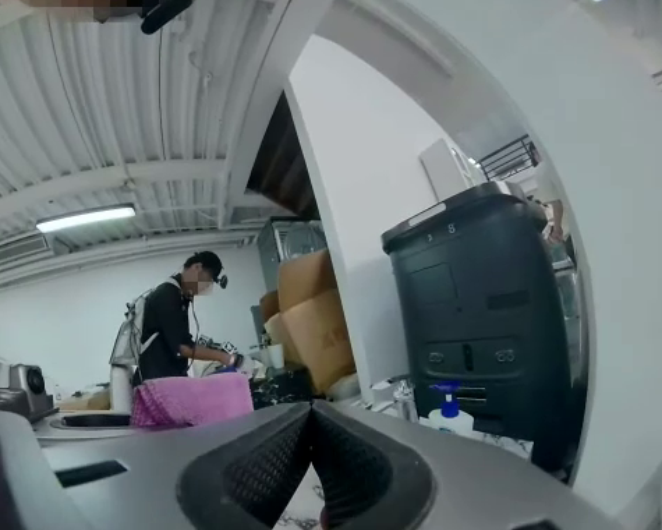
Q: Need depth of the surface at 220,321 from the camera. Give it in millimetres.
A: about 2935 millimetres
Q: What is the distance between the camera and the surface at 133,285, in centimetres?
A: about 237 centimetres
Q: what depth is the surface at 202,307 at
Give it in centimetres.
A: about 286 centimetres
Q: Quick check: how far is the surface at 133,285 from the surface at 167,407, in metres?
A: about 3.65 metres
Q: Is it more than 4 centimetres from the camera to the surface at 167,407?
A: yes
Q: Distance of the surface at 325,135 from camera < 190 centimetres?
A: yes
